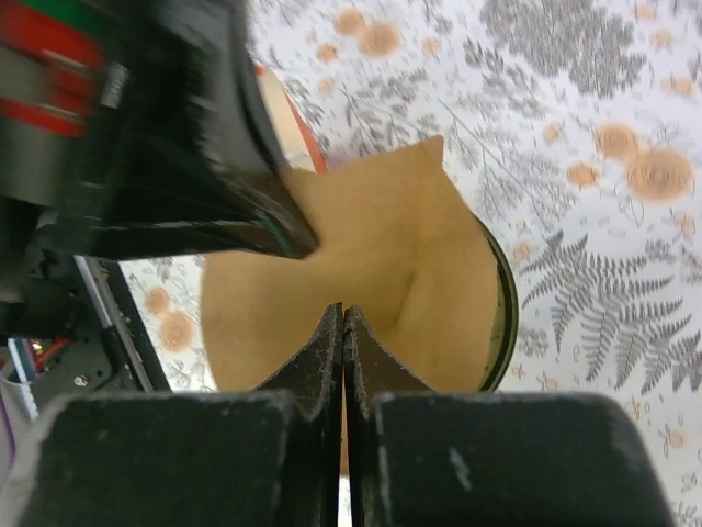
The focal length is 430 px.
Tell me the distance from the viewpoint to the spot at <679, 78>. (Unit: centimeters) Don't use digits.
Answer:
Thirty-five centimetres
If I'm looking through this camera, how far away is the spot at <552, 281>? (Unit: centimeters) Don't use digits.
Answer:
Thirty-five centimetres
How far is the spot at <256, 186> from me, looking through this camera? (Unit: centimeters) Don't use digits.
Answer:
Twelve centimetres
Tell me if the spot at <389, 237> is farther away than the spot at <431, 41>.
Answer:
No
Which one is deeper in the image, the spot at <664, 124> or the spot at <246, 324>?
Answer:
The spot at <664, 124>
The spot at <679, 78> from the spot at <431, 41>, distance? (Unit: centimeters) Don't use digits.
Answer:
Twenty-one centimetres
